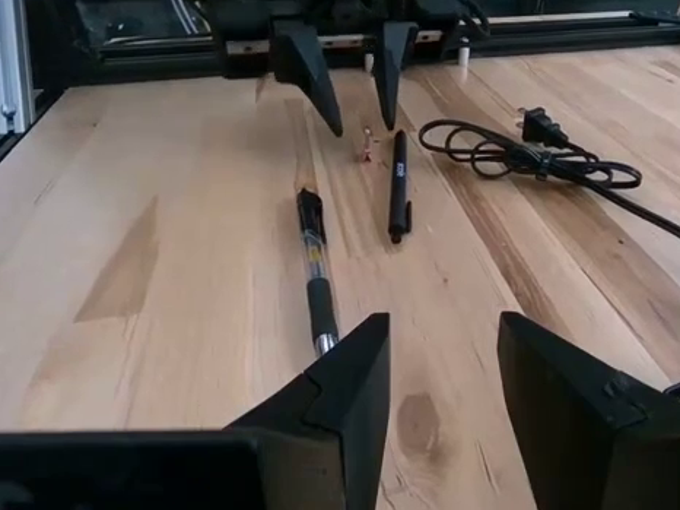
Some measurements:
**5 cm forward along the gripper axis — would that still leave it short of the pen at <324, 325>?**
yes

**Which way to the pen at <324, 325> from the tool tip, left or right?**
left

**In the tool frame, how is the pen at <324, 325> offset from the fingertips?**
left by 4.8 cm, then down by 5.2 cm, then forward by 9.4 cm

